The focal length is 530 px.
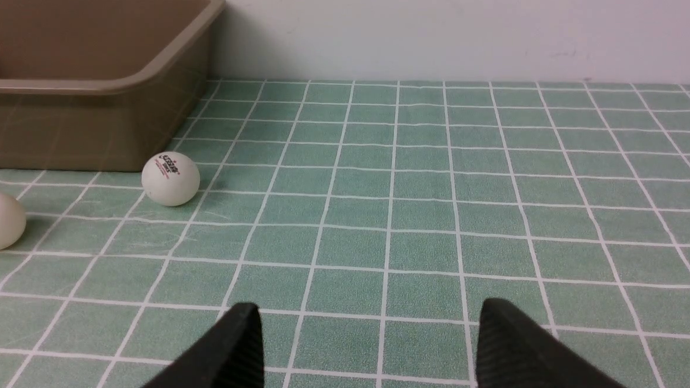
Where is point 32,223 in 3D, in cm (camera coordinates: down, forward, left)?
(2.2, 39.0, 22.5)

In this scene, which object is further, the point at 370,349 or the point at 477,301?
the point at 477,301

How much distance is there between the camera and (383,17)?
1.782 feet

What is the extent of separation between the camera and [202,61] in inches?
20.52

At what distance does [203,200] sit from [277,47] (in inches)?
9.19

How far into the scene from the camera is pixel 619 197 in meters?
0.40

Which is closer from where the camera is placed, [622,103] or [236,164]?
[236,164]

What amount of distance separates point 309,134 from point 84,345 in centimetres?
26.0

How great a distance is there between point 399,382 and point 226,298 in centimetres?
11.8

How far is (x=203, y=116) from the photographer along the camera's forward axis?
520 mm

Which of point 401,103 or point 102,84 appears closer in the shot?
point 102,84

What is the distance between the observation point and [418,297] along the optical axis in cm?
32.3

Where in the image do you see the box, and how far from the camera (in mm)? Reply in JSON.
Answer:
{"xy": [83, 87], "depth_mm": 365}

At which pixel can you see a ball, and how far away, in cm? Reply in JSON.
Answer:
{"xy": [170, 179], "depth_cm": 37.8}

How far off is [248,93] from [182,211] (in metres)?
0.20

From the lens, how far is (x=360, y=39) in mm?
558

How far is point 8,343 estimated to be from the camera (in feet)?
0.99

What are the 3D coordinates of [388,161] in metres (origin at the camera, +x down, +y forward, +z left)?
(-0.027, 0.446, -0.037)

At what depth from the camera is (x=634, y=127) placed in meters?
0.48
